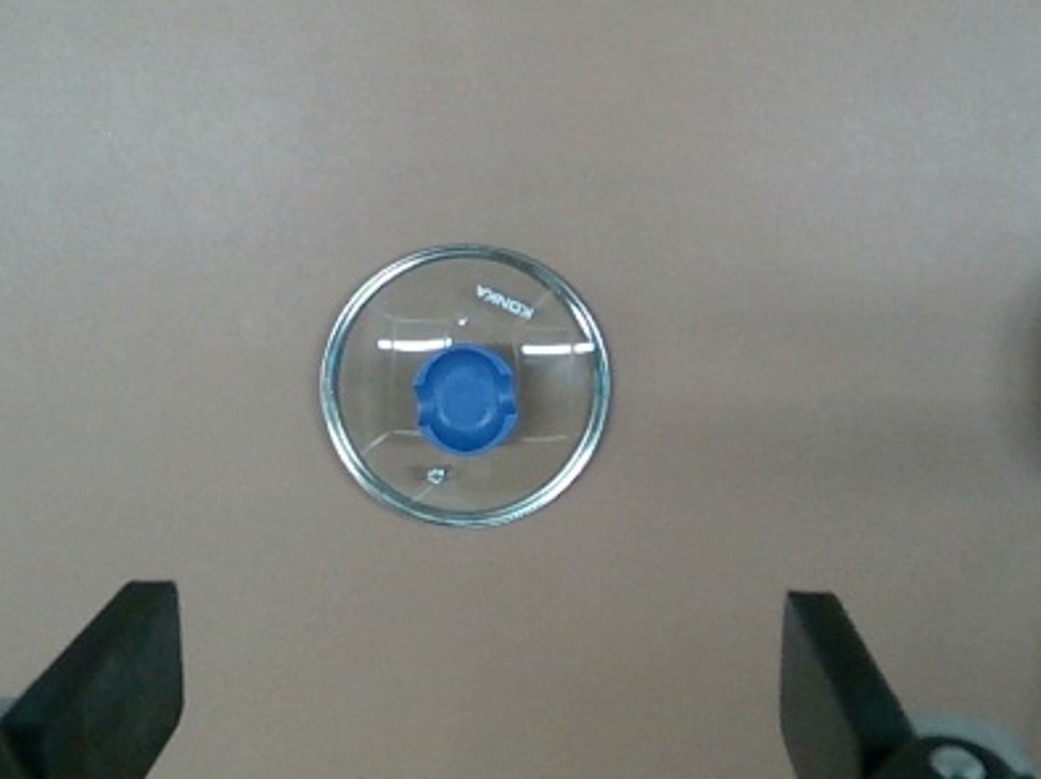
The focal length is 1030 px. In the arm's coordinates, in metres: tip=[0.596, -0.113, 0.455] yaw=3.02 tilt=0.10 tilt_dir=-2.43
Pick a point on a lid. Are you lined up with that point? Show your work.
Lid: pixel (466, 368)
Where the gripper would land: (480, 367)
Gap right in the picture ≈ -0.008 m
Gap up in the picture ≈ 0.000 m
Picture right, in the arm's axes = (cos(yaw), sin(yaw)) = (cos(3.02), sin(3.02)) = (-0.993, 0.121)
Picture up, in the arm's axes = (-sin(yaw), cos(yaw)) = (-0.121, -0.993)
Move = gap right * picture right + gap up * picture up = -0.008 * (-0.993, 0.121) + 0.000 * (-0.121, -0.993) = (0.008, -0.001) m
Goal = tip + move = (0.596, -0.113) + (0.008, -0.001) = (0.604, -0.114) m
Length of the move = sqrt(0.008^2 + (-0.001)^2) = 0.008 m
Lined up (within 0.02 m)? 0.008 < 0.02, so yes
